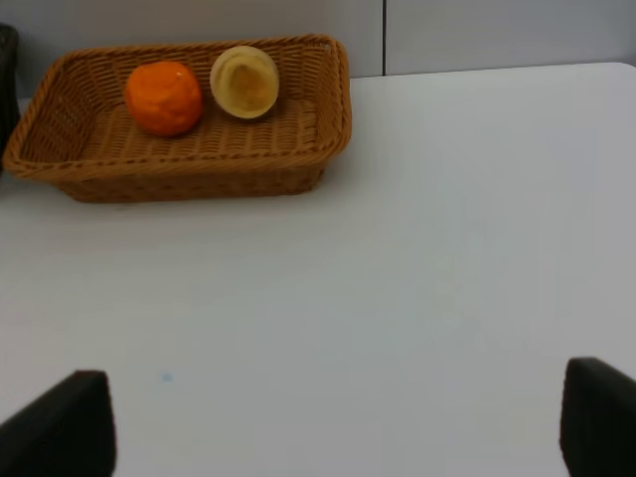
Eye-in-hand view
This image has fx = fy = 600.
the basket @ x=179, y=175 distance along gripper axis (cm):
37.8
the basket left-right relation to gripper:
left
